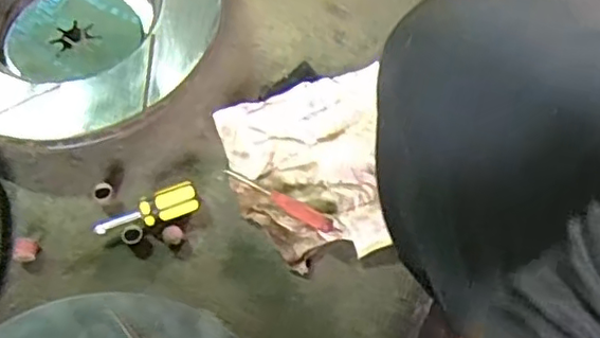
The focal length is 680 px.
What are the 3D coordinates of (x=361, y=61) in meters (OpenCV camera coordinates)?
(0.053, -0.093, 0.591)

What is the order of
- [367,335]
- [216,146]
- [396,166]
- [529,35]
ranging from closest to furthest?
[529,35] < [396,166] < [367,335] < [216,146]

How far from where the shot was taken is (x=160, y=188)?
53.4 centimetres

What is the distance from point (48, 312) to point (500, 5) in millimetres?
340

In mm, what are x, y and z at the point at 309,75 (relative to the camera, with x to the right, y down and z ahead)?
(8, -81, 591)

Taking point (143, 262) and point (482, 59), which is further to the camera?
point (143, 262)

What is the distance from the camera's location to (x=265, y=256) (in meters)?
0.510

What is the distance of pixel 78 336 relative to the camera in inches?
17.37

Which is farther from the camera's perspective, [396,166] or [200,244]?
[200,244]

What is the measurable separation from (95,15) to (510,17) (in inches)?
15.56

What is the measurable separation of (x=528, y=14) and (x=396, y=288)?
0.228 metres

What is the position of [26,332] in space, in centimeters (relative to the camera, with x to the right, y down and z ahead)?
(-17.8, 10.6, 44.7)

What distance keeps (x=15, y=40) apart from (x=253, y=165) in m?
0.238

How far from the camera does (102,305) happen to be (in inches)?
17.82

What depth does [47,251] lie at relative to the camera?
518mm

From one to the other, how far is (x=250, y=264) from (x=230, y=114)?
0.122 meters

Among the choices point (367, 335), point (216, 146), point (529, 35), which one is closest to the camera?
point (529, 35)

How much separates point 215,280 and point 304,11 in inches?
10.26

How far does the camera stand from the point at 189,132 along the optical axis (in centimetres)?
56.5

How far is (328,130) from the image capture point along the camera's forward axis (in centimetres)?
55.3

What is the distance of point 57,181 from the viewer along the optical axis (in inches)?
21.24

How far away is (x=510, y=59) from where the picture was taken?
0.344 metres
